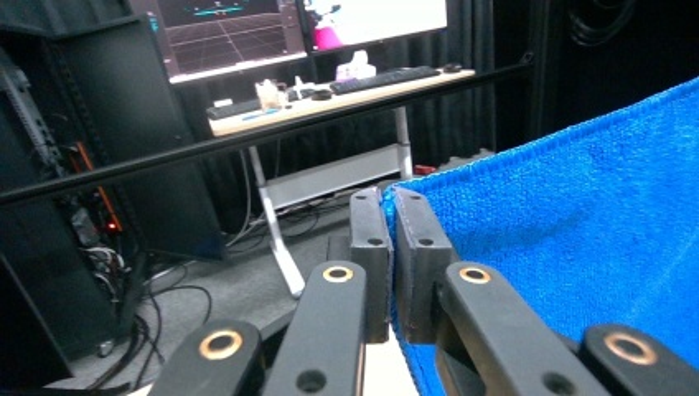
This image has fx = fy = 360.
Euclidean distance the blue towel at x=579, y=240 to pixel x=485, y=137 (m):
2.63
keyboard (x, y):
x=388, y=78
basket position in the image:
not in view
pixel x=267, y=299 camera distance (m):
1.49
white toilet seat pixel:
not in view
